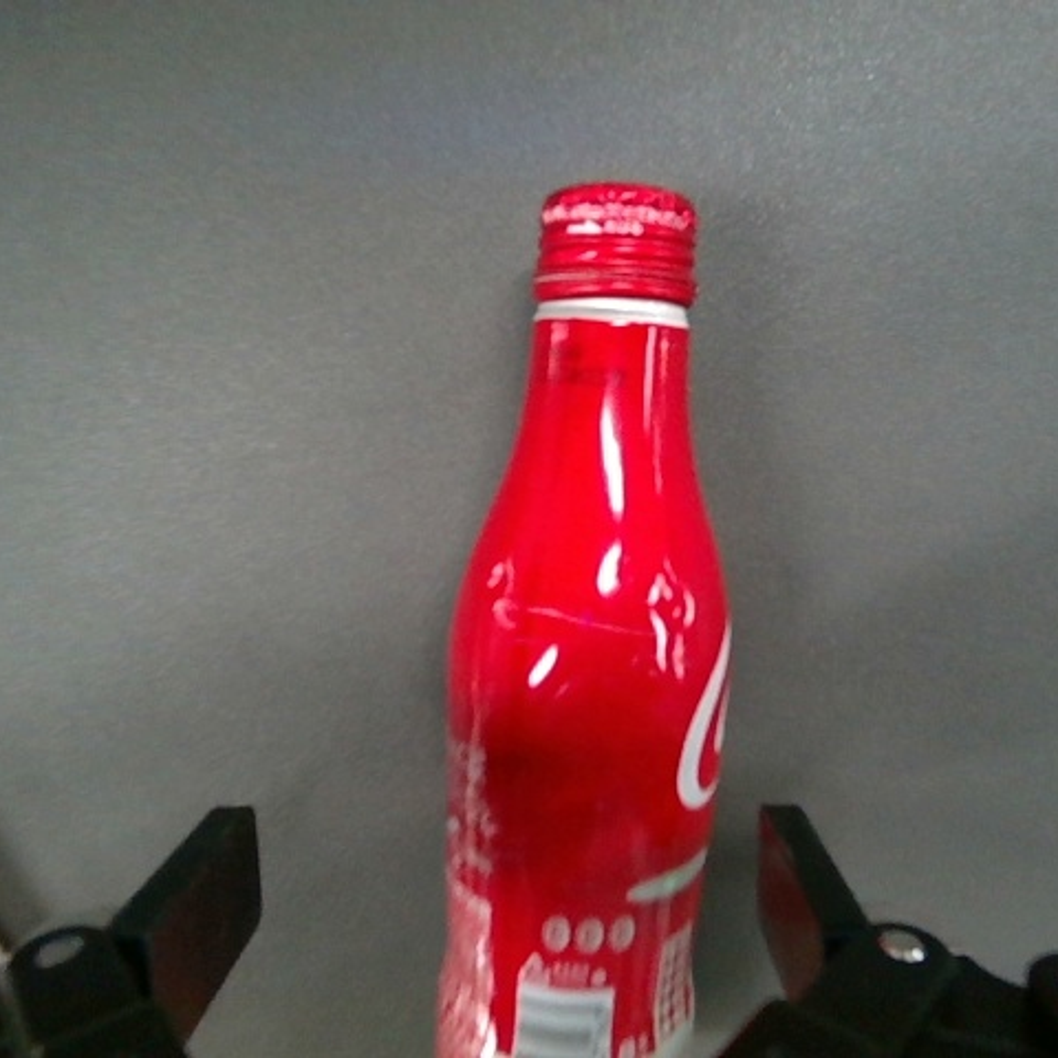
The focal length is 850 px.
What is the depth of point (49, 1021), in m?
0.082
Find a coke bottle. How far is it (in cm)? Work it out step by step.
Position in the image: (589, 644)
Edge pixels: (454, 618), (727, 626)
Span in the image = sqrt((727 - 454)^2 + (626 - 618)^2) = 273 px
Actual span ≈ 4.7 cm
Distance from the camera = focal length * actual span / span in the image = 850 * 4.7 / 273 = 14.6 cm
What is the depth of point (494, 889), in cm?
14.4
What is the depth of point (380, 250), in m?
0.174
